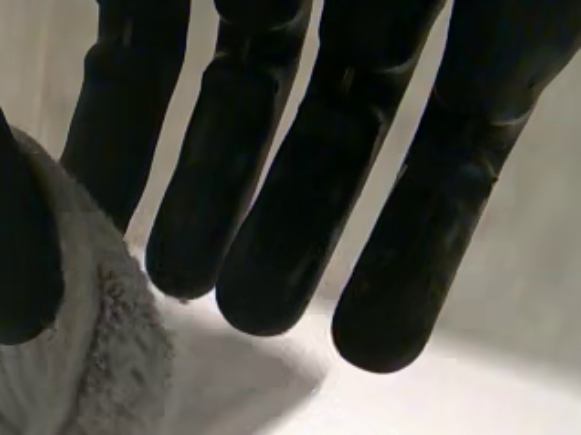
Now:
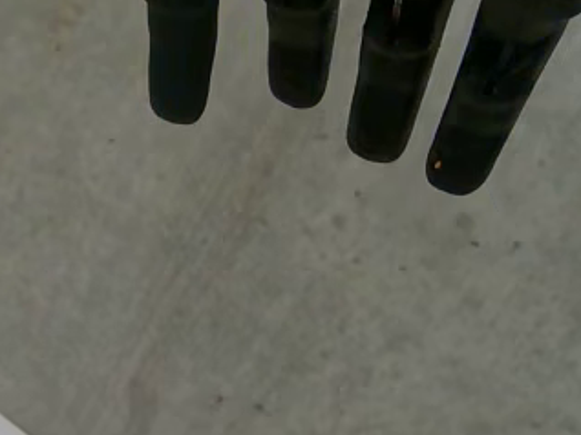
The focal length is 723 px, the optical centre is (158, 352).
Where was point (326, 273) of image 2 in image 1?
out of view
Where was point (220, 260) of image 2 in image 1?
out of view
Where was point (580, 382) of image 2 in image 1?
out of view
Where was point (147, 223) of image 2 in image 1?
out of view
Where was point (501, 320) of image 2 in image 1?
out of view
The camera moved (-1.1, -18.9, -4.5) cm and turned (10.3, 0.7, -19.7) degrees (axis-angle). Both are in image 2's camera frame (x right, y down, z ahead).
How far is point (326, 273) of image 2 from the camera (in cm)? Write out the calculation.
Match in image 1: out of view, so can't triangulate
Estimated depth ≈ 65.7 cm
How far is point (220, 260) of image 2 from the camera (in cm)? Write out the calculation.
Match in image 1: out of view, so can't triangulate
Estimated depth ≈ 69.6 cm
